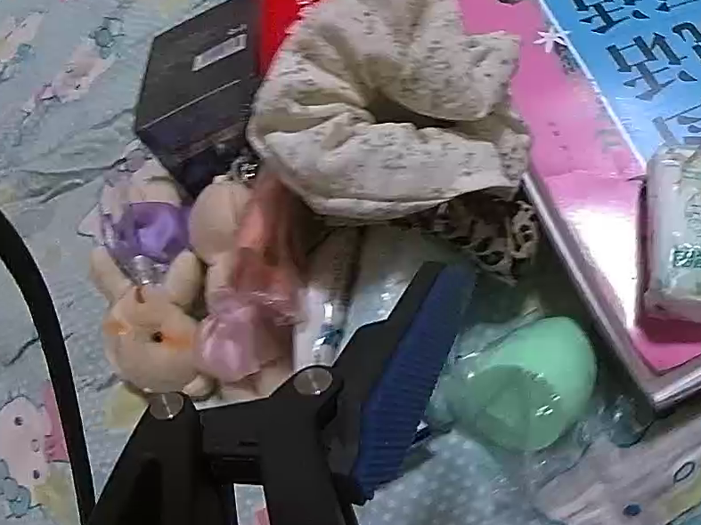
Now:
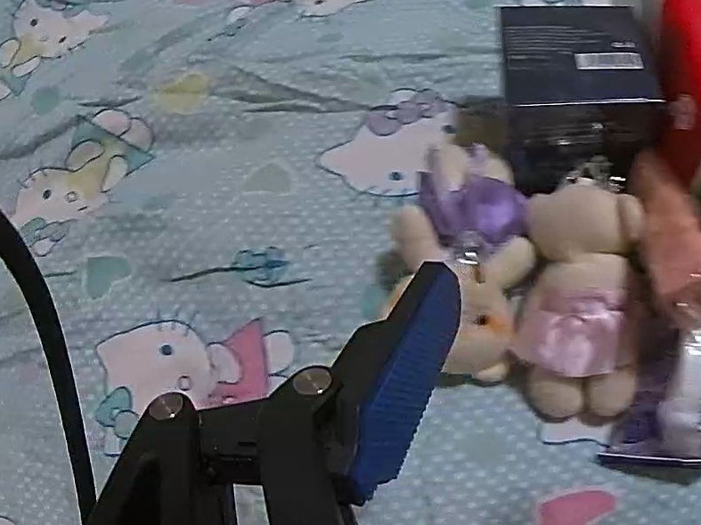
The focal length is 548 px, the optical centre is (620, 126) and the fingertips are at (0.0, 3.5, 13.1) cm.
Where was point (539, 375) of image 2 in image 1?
[221, 383]
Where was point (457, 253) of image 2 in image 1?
[136, 279]
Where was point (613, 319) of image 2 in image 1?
[245, 314]
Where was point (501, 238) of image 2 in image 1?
[170, 256]
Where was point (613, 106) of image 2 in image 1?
[213, 97]
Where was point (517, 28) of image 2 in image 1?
[163, 49]
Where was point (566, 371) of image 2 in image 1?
[228, 375]
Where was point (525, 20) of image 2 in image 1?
[173, 39]
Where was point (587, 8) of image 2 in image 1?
[225, 4]
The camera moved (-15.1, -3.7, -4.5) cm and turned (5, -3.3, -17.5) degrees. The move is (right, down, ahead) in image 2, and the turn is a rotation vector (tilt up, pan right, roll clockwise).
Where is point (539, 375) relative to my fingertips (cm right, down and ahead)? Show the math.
Match in image 1: (221, 383)
Lens distortion: too large to triangulate
Depth by eye ≈ 21.2 cm
Right of the camera ≈ -3.4 cm
Down from the camera ≈ 10.5 cm
Offset = (right, down, depth) − fingertips = (-3.4, 10.5, 21.2) − (0.0, 3.5, 13.1) = (-3.4, 7.0, 8.1) cm
Is that point where the fingertips would close? no
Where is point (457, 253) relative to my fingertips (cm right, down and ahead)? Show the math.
Match in image 1: (136, 279)
Lens distortion: too large to triangulate
Depth by eye ≈ 21.7 cm
Right of the camera ≈ -6.8 cm
Down from the camera ≈ 5.3 cm
Offset = (right, down, depth) − fingertips = (-6.8, 5.3, 21.7) − (0.0, 3.5, 13.1) = (-6.8, 1.8, 8.6) cm
Is that point where the fingertips would close? no
